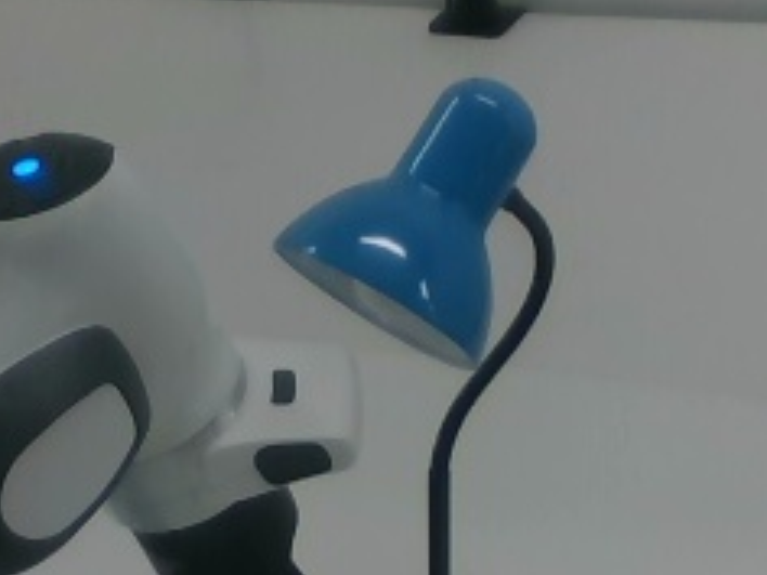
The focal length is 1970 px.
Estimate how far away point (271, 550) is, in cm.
90.0
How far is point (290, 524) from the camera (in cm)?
90.9
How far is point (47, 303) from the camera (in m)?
0.763
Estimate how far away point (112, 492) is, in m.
0.857
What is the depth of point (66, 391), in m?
0.757
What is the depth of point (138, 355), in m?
0.797
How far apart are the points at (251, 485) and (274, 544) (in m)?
0.053
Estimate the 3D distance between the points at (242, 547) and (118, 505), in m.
0.063
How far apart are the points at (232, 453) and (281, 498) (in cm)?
6.7
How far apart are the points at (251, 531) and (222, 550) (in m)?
0.016
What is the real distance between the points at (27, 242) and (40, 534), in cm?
11.3
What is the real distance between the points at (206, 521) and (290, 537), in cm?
4.9
